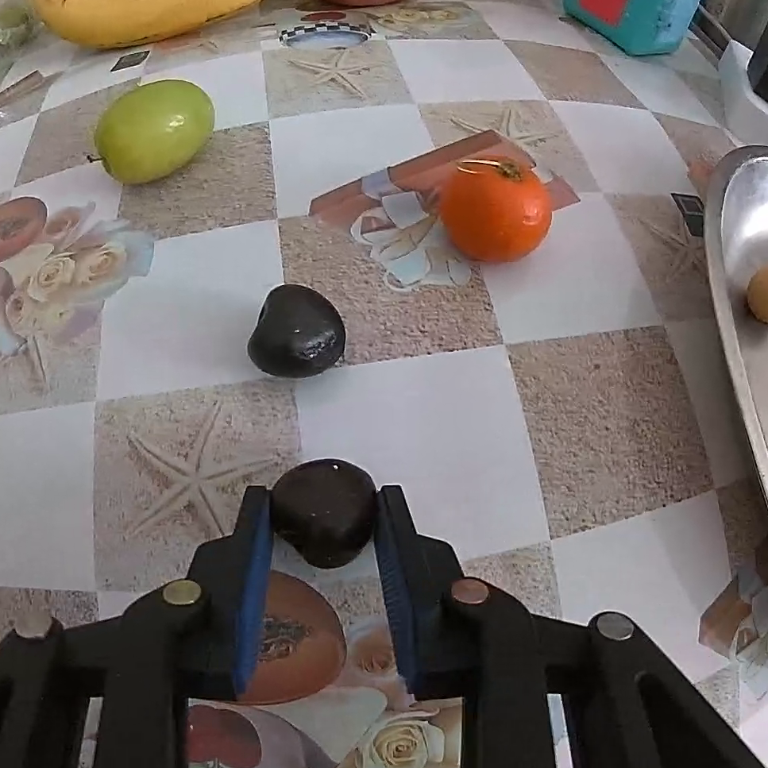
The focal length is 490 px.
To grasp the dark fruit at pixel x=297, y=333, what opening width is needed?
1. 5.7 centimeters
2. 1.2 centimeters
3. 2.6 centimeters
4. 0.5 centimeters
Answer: 3.
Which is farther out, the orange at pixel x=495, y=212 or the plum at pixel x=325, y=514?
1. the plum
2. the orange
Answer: 2.
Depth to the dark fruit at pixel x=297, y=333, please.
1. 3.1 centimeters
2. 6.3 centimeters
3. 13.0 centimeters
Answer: 3.
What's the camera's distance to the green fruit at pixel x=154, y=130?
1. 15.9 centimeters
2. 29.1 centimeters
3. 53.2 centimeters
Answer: 1.
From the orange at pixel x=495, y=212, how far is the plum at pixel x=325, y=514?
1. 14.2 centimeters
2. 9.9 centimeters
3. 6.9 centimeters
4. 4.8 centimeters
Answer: 2.
